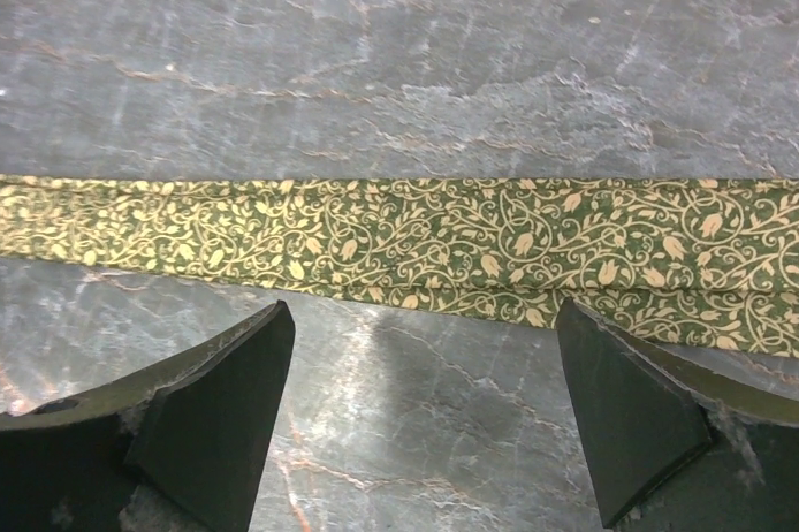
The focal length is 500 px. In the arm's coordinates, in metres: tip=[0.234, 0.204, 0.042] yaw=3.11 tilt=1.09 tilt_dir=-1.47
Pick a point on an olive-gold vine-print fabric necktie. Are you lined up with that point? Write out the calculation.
Olive-gold vine-print fabric necktie: pixel (752, 266)
Going straight down, the gripper lands at: (447, 320)
Gap right in the image ≈ 0.098 m
Gap up in the image ≈ 0.014 m
Image right, in the arm's axes = (cos(yaw), sin(yaw)) = (cos(3.11), sin(3.11)) = (-1.000, 0.032)
Image up, in the arm's axes = (-sin(yaw), cos(yaw)) = (-0.032, -1.000)
Move = gap right × image right + gap up × image up = 0.098 × (-1.000, 0.032) + 0.014 × (-0.032, -1.000) = (-0.098, -0.011) m
Goal = tip + move = (0.234, 0.204) + (-0.098, -0.011) = (0.136, 0.193) m
Length of the move = √((-0.098)² + (-0.011)²) = 0.099 m
Lined up (within 0.02 m)? 0.099 ≥ 0.02, so no
